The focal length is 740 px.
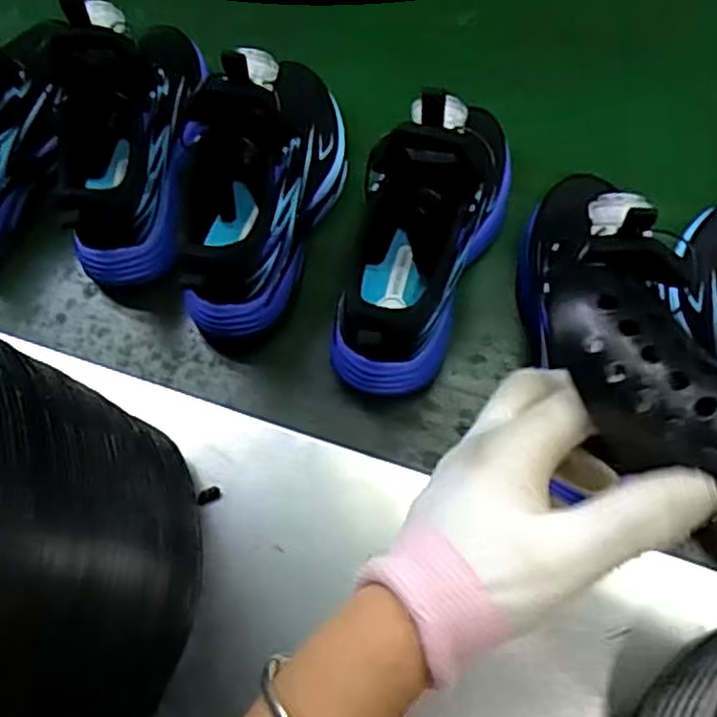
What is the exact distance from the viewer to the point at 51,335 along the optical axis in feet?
1.685

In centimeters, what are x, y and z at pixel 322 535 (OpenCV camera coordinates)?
(-2.0, 10.0, 42.1)

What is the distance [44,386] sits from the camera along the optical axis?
11.03 inches

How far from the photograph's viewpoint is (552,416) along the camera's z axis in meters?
0.291

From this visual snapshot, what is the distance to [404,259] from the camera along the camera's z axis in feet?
1.524

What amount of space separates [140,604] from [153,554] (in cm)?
2.3

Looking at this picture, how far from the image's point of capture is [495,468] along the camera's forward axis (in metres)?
0.273

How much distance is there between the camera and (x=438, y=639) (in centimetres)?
24.8

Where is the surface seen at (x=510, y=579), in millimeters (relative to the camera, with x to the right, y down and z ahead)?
(52, 75, 253)

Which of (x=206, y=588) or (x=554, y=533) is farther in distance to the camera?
(x=206, y=588)

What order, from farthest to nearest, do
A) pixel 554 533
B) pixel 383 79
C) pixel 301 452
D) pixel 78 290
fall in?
pixel 383 79, pixel 78 290, pixel 301 452, pixel 554 533

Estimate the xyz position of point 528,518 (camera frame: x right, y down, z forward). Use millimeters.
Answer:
(60, 56, 261)

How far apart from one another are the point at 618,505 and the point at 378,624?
93mm

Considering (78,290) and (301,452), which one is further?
(78,290)

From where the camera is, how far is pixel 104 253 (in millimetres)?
495

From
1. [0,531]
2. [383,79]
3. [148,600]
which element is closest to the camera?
[0,531]

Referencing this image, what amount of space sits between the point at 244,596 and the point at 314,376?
148 mm

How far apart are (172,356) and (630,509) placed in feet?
1.091

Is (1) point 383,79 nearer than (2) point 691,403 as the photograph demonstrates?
No

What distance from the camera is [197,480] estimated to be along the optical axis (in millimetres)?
439

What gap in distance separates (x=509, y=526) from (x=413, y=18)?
1.503ft

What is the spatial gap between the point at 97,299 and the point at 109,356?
4.8cm

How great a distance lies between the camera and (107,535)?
305mm
